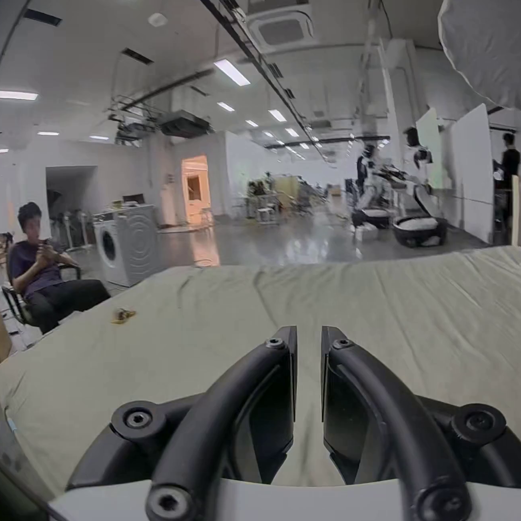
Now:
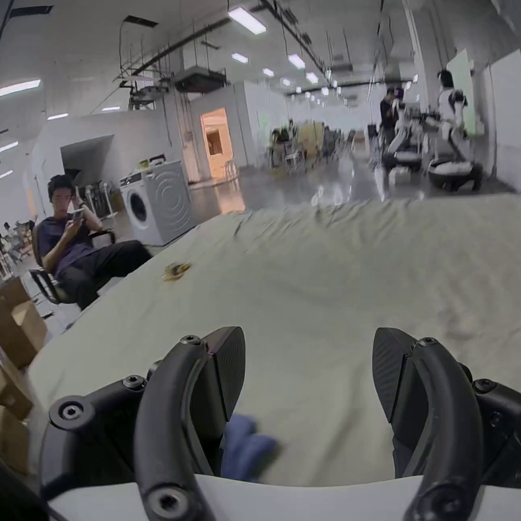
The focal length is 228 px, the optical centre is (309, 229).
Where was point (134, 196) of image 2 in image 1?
[106, 234]
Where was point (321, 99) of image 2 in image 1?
[301, 153]
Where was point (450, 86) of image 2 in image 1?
[415, 144]
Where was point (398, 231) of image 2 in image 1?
[326, 296]
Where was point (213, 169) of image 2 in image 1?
[190, 214]
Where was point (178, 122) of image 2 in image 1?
[160, 164]
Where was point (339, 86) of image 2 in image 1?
[319, 141]
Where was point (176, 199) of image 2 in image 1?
[144, 243]
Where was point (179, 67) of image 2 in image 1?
[167, 109]
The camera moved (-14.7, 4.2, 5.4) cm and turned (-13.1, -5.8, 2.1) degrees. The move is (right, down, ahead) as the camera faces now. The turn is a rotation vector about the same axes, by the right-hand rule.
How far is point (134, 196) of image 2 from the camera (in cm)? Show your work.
In image 1: (106, 234)
Lens distortion: too large to triangulate
Depth by eye ≈ 197.9 cm
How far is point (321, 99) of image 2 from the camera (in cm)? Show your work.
In image 1: (301, 153)
Lens distortion: too large to triangulate
Depth by eye ≈ 663.1 cm
